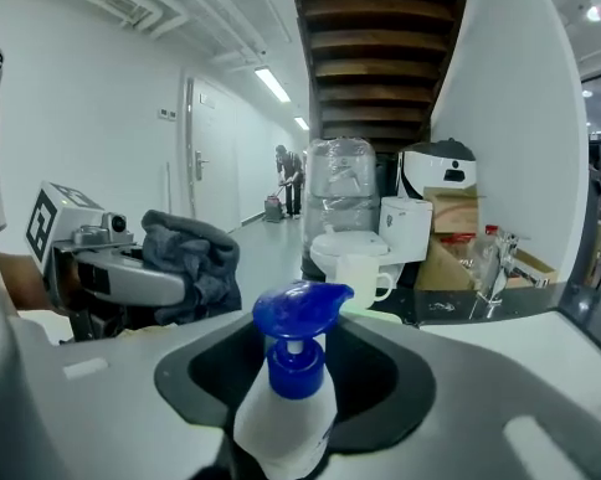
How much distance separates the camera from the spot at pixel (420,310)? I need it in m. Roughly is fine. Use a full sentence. Relative to the camera, the spot at pixel (420,310) sits at a depth of 0.34 m.
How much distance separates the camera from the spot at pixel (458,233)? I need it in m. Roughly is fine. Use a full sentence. Relative to the camera, the spot at pixel (458,233) sits at a depth of 0.87 m.
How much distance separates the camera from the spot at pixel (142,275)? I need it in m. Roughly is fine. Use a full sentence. Relative to the camera, the spot at pixel (142,275) sits at a depth of 0.11 m.
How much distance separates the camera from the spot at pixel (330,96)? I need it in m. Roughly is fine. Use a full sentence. Relative to the camera, the spot at pixel (330,96) sits at a depth of 1.54 m.
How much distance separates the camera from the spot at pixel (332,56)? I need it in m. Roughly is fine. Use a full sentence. Relative to the camera, the spot at pixel (332,56) sits at a depth of 1.18 m.
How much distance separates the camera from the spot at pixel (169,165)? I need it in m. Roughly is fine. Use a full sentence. Relative to the camera, the spot at pixel (169,165) sits at a depth of 1.50 m.
